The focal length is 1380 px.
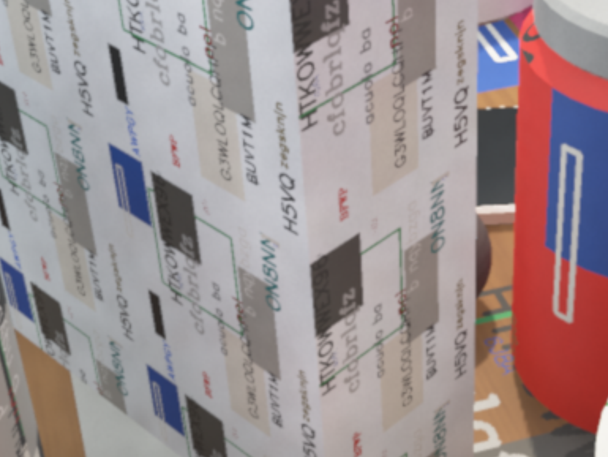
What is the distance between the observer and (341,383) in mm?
333

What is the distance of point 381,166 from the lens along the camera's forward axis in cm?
30.9

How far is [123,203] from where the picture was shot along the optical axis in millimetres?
357

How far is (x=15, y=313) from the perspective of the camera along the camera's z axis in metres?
0.450

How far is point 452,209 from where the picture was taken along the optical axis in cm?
33.6

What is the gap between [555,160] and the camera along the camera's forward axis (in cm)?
35.3

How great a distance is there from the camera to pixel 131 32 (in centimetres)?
31.5

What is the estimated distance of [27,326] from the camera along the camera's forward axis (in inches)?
17.60

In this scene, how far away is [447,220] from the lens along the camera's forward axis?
33.7 centimetres
